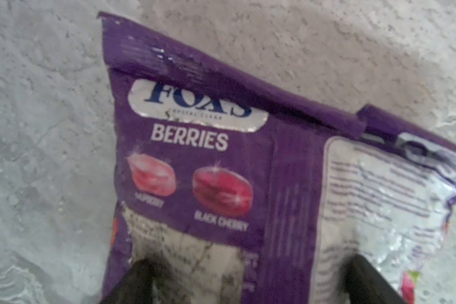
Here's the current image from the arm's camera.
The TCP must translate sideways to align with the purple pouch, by four millimetres to the right.
